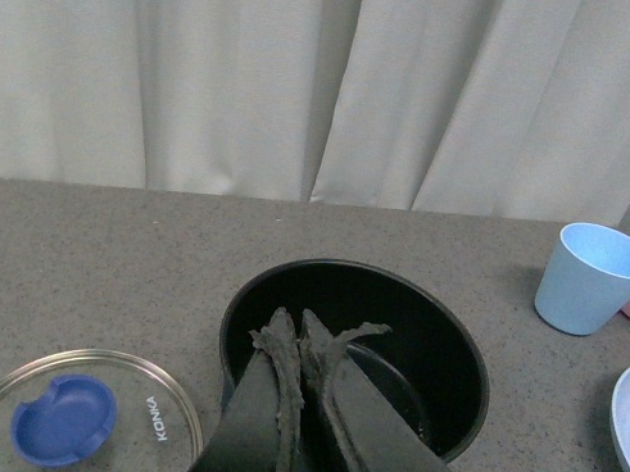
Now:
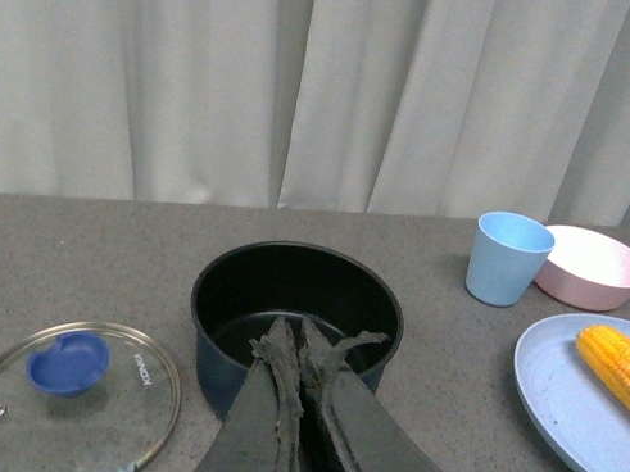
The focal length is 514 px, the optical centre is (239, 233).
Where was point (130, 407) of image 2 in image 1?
[141, 467]
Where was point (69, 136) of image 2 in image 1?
[72, 114]
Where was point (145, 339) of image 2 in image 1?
[159, 373]
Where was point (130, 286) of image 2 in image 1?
[141, 300]
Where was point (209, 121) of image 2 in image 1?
[236, 100]
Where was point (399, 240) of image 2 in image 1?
[451, 245]
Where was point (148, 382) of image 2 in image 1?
[163, 438]
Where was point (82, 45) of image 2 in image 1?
[87, 6]
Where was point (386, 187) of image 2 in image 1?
[438, 183]
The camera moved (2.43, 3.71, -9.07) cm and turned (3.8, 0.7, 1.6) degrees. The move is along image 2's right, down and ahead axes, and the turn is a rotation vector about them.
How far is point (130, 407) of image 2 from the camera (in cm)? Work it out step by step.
In image 1: (141, 467)
Lens distortion: small
Corrected for the turn = (141, 467) rotated by (-3.8, -0.7, -1.6) degrees = (138, 513)
Disparity in y = 513 - 407 = 106 px
Pixels from centre = 513 - 233 = 280 px
Depth = (focal length * move down - pixels from centre * move ahead) / disparity = (514 * 3.71 - 280 * (-9.07)) / 106 = (1906.94 - (-2539.6)) / 106 = 4446.54 / 106 = 41.9 cm
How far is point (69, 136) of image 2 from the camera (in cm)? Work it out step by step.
In image 1: (72, 114)
Lens distortion: small
Corrected for the turn = (72, 114) rotated by (-3.8, -0.7, -1.6) degrees = (64, 154)
Disparity in y = 154 - 136 = 18 px
Pixels from centre = 154 - 233 = -79 px
Depth = (focal length * move down - pixels from centre * move ahead) / disparity = (514 * 3.71 - (-79) * (-9.07)) / 18 = (1906.94 - 716.53) / 18 = 1190.41 / 18 = 66.1 cm
